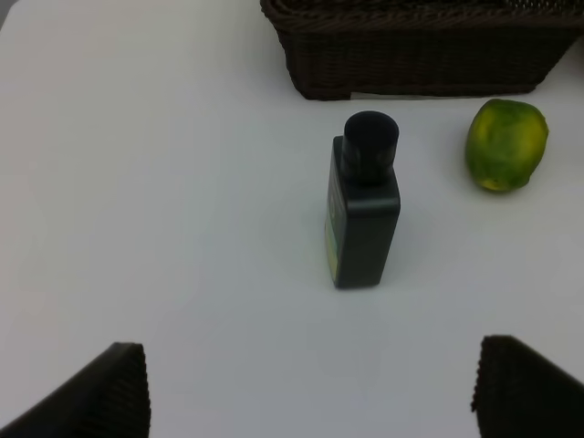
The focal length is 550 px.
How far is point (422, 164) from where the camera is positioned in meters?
0.487

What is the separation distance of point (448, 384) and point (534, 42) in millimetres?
295

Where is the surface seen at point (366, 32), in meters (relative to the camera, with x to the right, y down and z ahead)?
(0.056, -0.154, 0.452)

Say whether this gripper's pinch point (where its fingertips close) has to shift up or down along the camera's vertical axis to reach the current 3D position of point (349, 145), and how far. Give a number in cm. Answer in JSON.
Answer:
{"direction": "up", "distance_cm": 7.5}

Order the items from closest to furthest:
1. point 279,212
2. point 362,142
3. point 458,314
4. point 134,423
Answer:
point 134,423 → point 362,142 → point 458,314 → point 279,212

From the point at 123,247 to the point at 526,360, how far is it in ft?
1.217

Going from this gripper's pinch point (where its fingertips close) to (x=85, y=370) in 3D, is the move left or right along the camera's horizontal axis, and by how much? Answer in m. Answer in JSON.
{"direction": "left", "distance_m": 0.043}

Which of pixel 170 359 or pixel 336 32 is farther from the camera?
pixel 336 32

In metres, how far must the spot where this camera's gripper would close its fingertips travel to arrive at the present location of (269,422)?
0.251

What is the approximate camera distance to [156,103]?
1.732ft

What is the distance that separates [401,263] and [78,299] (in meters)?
0.241

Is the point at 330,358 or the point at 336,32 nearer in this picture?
the point at 330,358

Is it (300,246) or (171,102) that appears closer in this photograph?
(300,246)

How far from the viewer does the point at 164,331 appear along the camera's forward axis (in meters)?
0.390

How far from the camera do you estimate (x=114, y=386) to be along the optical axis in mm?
102

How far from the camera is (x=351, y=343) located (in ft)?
1.270

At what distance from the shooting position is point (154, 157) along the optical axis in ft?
1.599

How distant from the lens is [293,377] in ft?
1.220

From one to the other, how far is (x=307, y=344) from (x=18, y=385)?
19.1 centimetres

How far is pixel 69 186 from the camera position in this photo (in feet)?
1.528

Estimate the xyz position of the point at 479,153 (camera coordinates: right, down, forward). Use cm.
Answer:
(14.6, -5.5, 44.5)

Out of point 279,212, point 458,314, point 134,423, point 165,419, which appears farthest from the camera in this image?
point 279,212

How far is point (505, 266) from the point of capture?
0.426 meters

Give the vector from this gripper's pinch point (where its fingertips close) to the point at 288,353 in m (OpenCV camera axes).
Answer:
(-0.009, 0.060, 0.258)

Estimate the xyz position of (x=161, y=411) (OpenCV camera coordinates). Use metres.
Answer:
(-0.086, 0.122, 0.357)

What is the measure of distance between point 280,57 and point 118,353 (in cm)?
50.1

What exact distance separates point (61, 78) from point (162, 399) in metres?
0.345
